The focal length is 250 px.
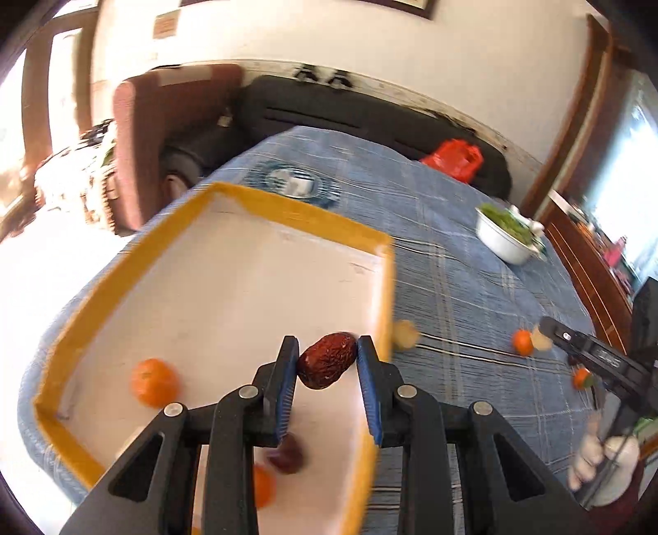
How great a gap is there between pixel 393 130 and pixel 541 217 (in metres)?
1.123

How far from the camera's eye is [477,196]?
2.013 feet

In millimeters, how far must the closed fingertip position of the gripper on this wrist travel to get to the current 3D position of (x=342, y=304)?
121

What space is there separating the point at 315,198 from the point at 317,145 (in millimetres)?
241

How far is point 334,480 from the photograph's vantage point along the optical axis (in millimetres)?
135

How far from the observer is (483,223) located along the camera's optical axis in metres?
0.394

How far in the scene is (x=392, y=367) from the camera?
0.096 meters

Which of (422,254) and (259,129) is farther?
(259,129)

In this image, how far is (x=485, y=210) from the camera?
1.309 ft

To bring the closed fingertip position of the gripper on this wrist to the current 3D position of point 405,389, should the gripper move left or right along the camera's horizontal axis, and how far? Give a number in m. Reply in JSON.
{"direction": "right", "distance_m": 0.027}

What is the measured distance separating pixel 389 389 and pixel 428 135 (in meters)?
1.609

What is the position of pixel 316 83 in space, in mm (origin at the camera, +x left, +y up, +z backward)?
(72, 1253, -1287)

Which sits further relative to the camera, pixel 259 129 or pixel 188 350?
pixel 259 129

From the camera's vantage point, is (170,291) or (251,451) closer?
(251,451)

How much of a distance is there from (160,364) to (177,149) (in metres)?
1.274

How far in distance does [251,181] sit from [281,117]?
4.089 feet

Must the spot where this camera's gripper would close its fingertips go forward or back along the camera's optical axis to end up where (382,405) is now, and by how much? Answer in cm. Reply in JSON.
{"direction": "back", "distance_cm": 5.5}

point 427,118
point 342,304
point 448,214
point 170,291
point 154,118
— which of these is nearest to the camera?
point 170,291

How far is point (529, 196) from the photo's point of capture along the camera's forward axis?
51.61 inches

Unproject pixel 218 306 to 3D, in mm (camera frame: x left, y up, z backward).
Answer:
(98, -26, -211)

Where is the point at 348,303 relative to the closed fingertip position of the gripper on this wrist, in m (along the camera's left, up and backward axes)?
(-0.021, 0.008, -0.123)

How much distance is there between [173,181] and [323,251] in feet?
4.065

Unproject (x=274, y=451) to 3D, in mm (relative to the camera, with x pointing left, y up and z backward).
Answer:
(32, -107, -126)

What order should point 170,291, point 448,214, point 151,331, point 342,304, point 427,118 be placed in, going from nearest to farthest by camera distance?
point 151,331 → point 170,291 → point 342,304 → point 448,214 → point 427,118

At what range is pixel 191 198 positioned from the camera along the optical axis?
0.247m

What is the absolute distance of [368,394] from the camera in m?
0.084

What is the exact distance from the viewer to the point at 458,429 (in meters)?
0.064
